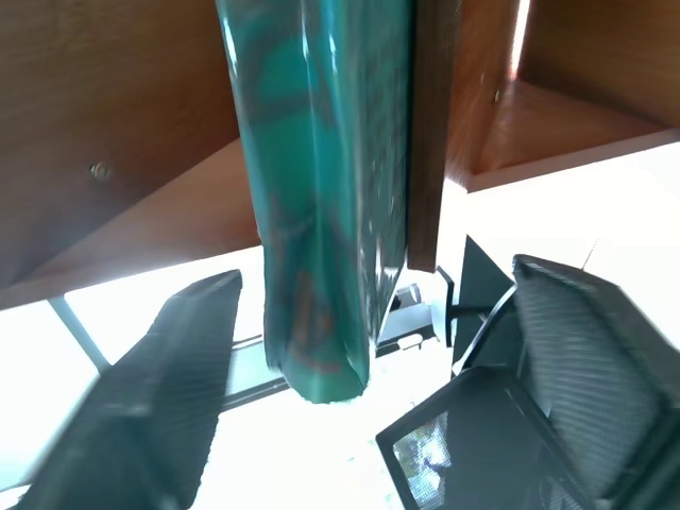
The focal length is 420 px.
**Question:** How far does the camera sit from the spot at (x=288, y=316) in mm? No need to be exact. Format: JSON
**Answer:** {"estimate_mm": 87}

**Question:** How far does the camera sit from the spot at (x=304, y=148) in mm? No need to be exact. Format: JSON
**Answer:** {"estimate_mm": 72}

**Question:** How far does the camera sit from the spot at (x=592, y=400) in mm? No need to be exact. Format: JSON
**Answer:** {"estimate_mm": 73}

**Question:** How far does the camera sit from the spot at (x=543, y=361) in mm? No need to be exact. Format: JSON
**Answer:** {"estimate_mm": 91}

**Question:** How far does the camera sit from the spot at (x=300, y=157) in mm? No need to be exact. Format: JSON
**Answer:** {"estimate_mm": 73}

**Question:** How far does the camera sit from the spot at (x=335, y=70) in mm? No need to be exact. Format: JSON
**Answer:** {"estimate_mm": 66}

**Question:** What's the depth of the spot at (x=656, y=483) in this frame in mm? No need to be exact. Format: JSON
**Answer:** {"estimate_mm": 62}

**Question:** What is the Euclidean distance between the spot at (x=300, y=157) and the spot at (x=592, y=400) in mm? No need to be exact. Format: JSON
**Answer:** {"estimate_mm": 66}

